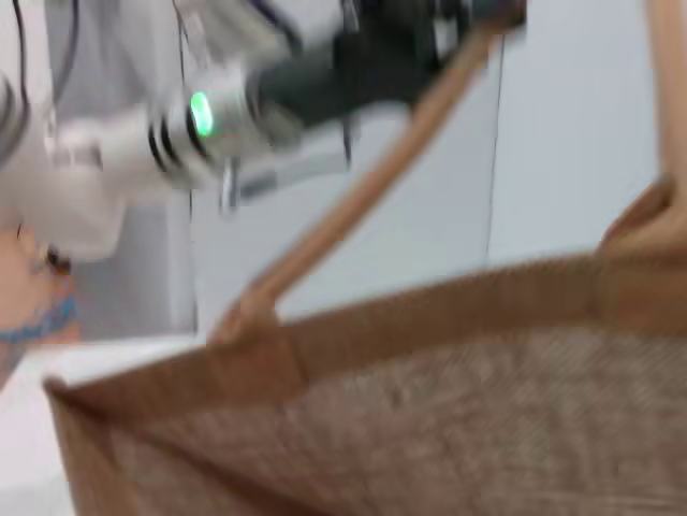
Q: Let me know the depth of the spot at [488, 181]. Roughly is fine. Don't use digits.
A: Eight hundred forty-eight millimetres
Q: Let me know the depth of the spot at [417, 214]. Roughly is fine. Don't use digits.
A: Eight hundred sixty-one millimetres
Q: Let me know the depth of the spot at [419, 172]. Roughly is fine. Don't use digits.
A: Eight hundred forty-seven millimetres
